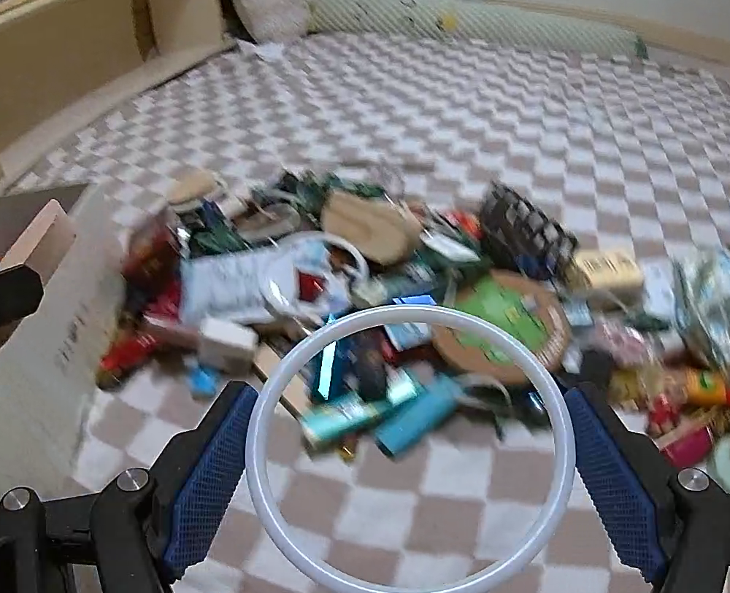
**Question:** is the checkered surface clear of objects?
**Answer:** No, there's a pile on it.

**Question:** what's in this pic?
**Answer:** A gripper with blue-padded fingers has a white ring between them, in front of a jumbled pile of small colorful items on a checkered cloth.

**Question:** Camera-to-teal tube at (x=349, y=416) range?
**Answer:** 10.7 inches

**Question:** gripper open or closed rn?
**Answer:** It's open, with the two blue-padded fingers spread wide apart.

